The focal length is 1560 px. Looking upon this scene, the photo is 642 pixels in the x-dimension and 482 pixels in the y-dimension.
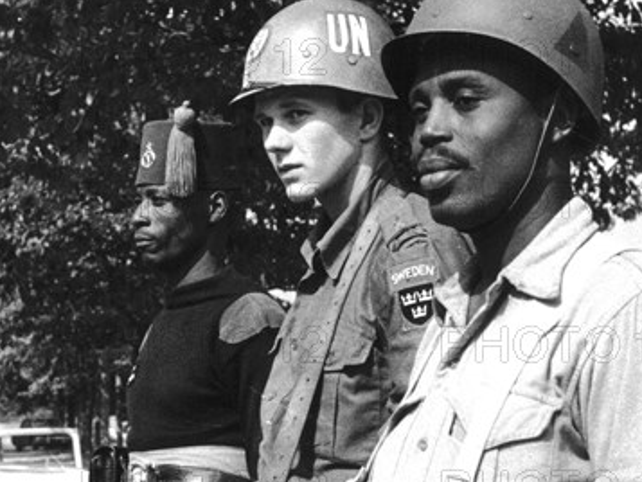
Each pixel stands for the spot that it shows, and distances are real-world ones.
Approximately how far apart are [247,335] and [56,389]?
3023cm

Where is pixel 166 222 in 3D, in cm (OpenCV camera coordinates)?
(-41, -5, 413)

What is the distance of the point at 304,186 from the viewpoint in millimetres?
3172

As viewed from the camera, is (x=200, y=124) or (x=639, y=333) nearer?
(x=639, y=333)

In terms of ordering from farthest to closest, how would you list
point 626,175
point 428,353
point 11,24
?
point 626,175
point 11,24
point 428,353

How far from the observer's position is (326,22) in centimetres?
330

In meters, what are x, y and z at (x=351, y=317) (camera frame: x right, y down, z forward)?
(0.06, 0.14, 2.96)

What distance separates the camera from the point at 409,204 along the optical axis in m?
3.10

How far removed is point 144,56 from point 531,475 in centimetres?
745

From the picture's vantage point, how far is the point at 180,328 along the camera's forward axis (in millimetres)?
3943

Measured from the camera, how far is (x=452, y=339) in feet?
6.84

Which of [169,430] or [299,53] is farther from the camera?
[169,430]

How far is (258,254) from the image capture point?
11522mm

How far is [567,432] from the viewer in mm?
1825

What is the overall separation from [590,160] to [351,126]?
8374 mm

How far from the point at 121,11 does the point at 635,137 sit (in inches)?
135

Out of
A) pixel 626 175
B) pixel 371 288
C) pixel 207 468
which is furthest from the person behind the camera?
pixel 626 175

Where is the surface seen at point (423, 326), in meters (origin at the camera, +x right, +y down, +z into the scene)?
(0.19, 0.16, 2.85)

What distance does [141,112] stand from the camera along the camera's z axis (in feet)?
31.8

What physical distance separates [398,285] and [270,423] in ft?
1.24

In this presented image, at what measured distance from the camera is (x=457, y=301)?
213 cm

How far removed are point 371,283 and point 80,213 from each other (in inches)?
550

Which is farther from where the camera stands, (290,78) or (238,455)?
(238,455)
